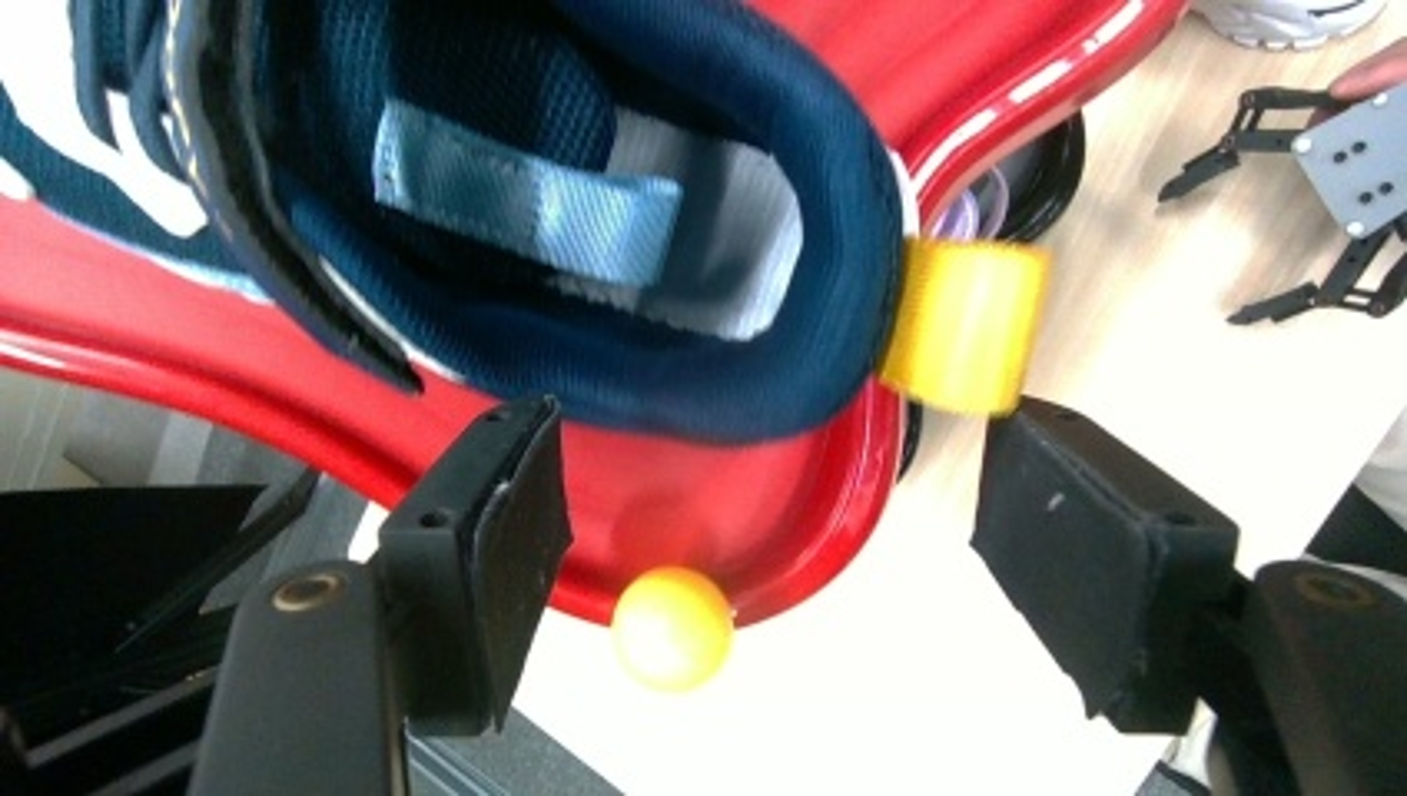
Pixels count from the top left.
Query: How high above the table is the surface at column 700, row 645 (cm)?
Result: Approx. 34.8 centimetres
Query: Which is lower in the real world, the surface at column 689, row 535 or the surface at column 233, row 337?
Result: The surface at column 689, row 535
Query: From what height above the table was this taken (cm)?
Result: Approx. 51.3 centimetres
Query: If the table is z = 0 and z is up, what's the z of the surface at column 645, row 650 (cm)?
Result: Approx. 35.4 centimetres
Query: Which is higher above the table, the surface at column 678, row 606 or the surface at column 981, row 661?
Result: The surface at column 678, row 606
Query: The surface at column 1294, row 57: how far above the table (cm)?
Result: Approx. 0.0 centimetres
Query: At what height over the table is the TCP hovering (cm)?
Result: Approx. 40.1 centimetres
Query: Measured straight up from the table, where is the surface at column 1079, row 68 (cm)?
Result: Approx. 31.4 centimetres
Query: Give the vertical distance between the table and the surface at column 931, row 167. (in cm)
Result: Approx. 31.6 centimetres
